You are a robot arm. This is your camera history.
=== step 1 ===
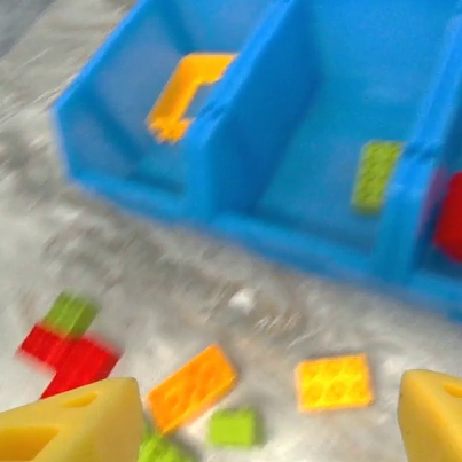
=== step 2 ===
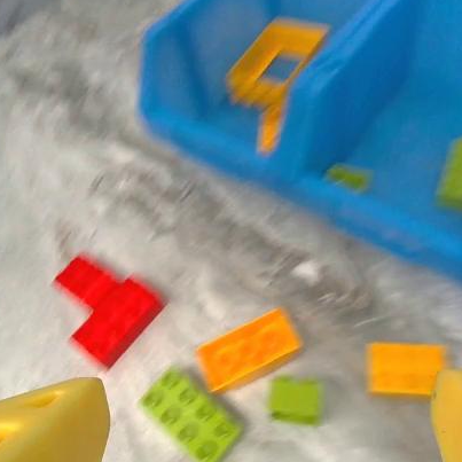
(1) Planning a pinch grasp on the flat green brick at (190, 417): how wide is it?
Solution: approx. 3.4 centimetres
